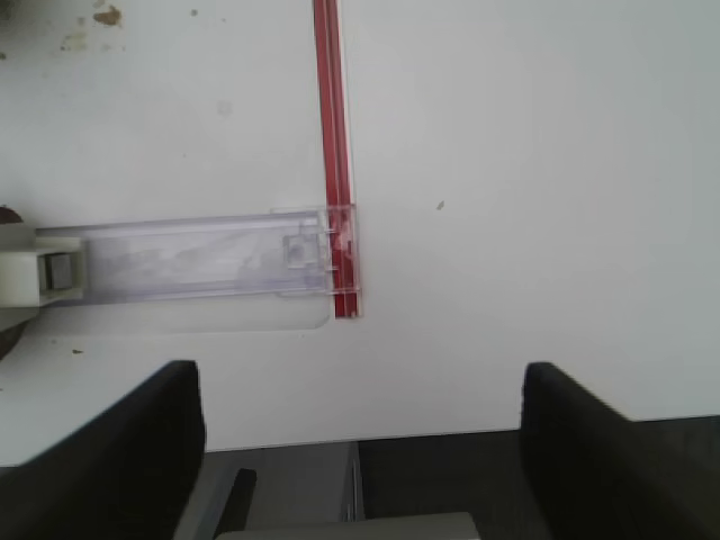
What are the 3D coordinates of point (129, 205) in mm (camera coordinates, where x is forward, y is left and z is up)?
(237, 100, 20)

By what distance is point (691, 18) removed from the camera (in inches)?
9.32

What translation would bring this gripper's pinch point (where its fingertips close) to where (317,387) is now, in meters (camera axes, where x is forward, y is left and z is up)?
(0.129, 0.020, -0.028)

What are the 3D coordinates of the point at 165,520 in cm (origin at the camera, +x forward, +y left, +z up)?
(10.1, 3.6, -4.9)

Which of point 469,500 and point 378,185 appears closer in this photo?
point 378,185

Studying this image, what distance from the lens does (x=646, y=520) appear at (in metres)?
0.070

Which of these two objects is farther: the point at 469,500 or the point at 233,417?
the point at 469,500

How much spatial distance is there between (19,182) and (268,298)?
0.379 ft

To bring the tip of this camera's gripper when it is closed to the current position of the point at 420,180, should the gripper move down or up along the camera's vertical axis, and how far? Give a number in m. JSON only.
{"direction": "up", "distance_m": 0.065}

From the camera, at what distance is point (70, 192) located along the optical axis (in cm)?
23.6

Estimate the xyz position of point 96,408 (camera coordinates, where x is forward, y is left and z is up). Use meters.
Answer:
(0.246, 0.119, -0.069)

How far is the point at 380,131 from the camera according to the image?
0.238m

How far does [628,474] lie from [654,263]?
197mm

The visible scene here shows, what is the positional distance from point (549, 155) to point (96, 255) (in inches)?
7.93

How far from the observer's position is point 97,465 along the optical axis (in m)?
0.078

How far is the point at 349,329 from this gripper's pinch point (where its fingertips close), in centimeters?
12.7

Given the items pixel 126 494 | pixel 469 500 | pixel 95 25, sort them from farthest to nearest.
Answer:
pixel 469 500, pixel 95 25, pixel 126 494

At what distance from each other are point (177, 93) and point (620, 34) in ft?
0.624

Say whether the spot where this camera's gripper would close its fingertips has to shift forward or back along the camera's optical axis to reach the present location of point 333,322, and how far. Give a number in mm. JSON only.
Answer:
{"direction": "forward", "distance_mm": 126}

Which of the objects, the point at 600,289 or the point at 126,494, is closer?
the point at 126,494

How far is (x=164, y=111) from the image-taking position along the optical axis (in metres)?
0.234

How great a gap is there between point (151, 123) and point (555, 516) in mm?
210

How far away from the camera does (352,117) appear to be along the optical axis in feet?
0.777

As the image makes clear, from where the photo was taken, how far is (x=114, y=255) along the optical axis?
0.783 ft

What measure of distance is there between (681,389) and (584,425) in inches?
7.92

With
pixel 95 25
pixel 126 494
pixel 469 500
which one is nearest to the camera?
pixel 126 494

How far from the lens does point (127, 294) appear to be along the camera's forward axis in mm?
240
